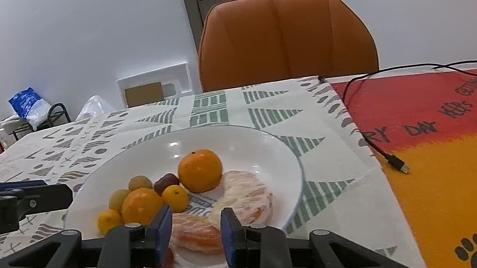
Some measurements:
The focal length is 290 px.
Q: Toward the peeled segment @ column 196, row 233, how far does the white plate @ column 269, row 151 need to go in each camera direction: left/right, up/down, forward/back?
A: 67 mm to the left, then 57 mm down, then 60 mm back
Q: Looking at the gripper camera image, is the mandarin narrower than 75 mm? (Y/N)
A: Y
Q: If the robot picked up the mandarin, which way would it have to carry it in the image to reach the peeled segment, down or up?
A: Down
